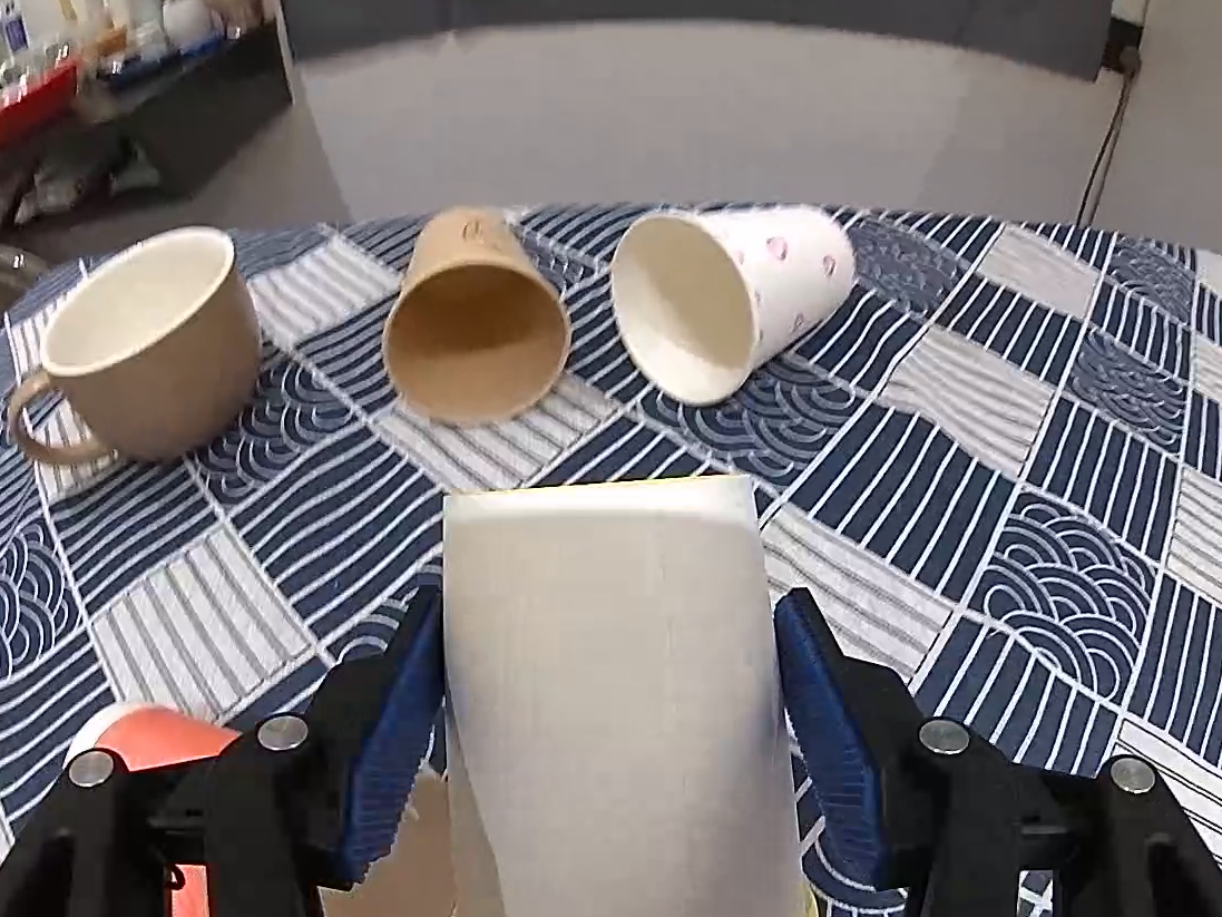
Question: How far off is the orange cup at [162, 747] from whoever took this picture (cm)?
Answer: Roughly 12.2 cm.

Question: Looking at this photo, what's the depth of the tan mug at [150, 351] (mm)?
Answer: It's roughly 211 mm from the lens.

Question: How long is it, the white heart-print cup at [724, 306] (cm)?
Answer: 9.9 cm or so.

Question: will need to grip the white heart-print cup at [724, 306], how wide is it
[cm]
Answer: 6.6 cm or so.

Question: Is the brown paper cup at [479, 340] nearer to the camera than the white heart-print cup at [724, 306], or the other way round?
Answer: The white heart-print cup, I think.

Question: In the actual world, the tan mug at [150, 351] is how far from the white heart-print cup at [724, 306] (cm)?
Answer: Roughly 21.4 cm in a straight line.

